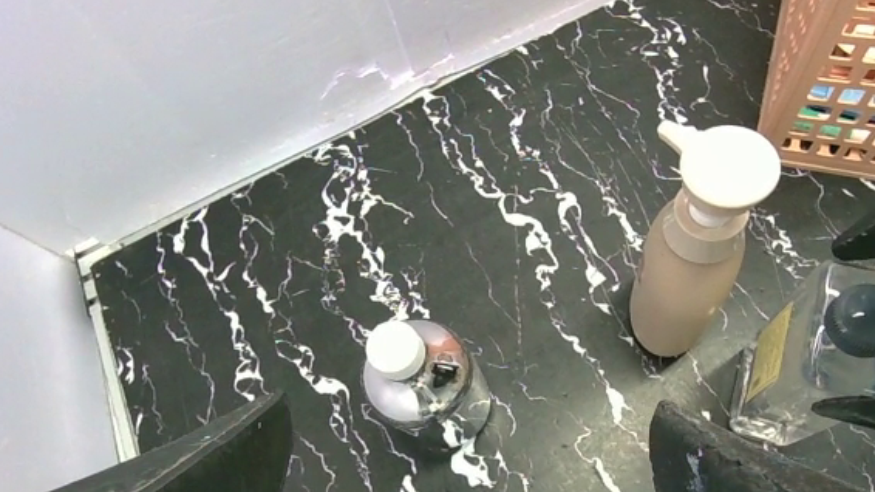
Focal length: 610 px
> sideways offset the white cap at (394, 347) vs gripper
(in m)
Left: 0.044 m
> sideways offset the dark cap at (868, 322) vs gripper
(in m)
Right: 0.193 m
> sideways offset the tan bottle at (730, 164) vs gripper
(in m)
Right: 0.129 m
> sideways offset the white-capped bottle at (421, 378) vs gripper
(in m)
Left: 0.031 m
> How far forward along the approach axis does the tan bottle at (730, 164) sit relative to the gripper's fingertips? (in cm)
Roughly 17.9 cm
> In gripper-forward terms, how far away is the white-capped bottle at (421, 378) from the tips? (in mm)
Roughly 133 mm
